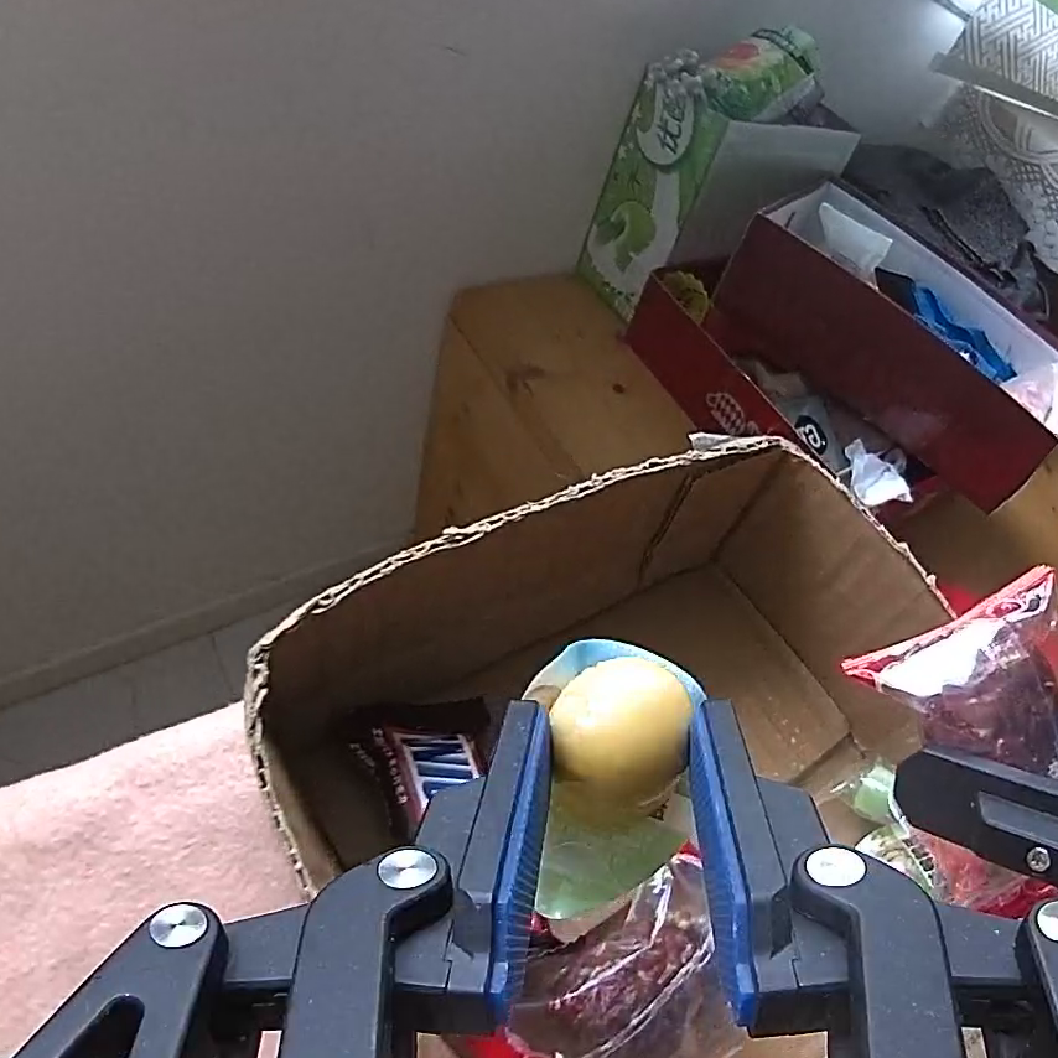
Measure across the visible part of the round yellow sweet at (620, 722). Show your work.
Physical size ≈ 2.6 cm
Edges: (620, 658), (620, 814)
Size in the image = 814 - 658 = 156 px
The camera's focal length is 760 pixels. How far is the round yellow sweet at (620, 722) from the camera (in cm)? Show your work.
Depth = focal length · physical size / size in the image = 760 · 2.6 / 156 = 12.7 cm
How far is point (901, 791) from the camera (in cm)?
14.5
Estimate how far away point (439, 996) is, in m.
0.066
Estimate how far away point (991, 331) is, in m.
0.676
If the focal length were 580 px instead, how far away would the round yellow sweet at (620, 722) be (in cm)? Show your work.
Depth = focal length · physical size / size in the image = 580 · 2.6 / 156 = 9.7 cm
